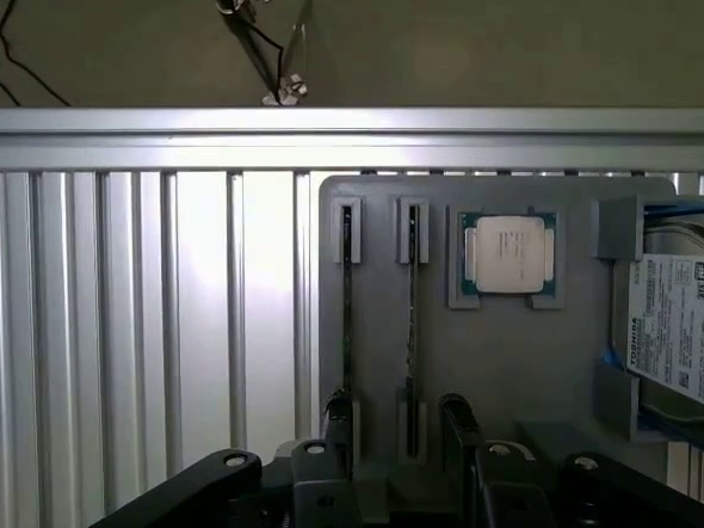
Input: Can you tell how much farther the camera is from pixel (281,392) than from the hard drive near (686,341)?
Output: 7.8 cm
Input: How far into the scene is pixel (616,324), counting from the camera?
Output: 25.9 cm
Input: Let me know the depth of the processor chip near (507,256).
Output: 25.6 cm
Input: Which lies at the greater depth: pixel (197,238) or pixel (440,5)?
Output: Pixel (440,5)
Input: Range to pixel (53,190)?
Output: 27.6 cm
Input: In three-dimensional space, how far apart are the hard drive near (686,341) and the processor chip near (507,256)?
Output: 8.9 cm
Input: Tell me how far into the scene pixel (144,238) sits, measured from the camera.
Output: 27.8 cm
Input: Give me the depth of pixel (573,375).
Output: 27.2 cm
